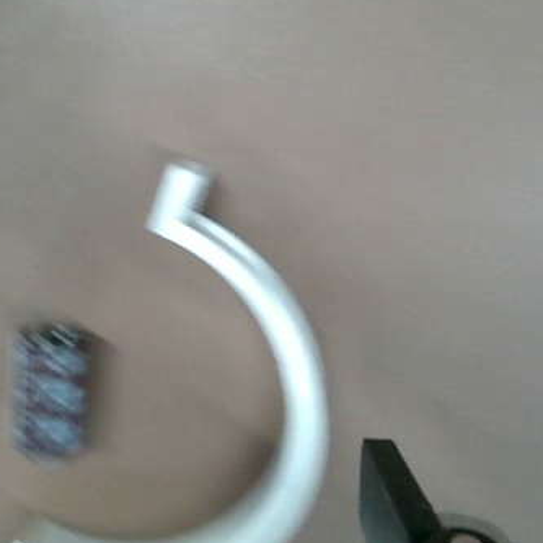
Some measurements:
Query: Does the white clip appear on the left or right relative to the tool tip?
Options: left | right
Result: right
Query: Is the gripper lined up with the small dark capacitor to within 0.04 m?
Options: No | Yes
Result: No
